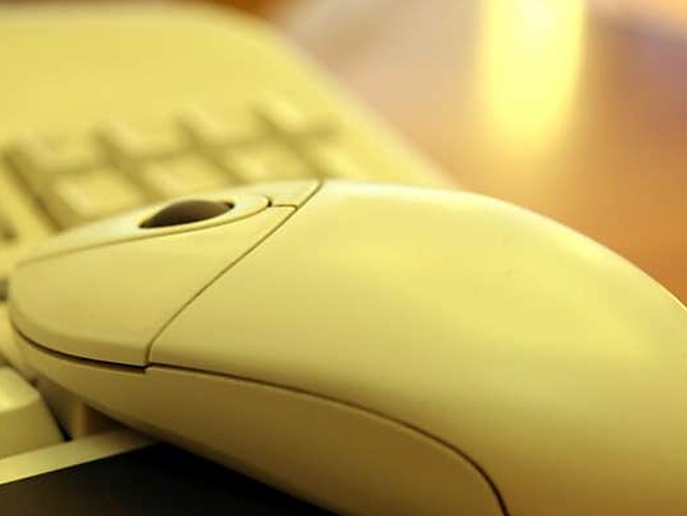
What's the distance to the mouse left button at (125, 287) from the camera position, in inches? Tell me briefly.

Around 11.9 inches.

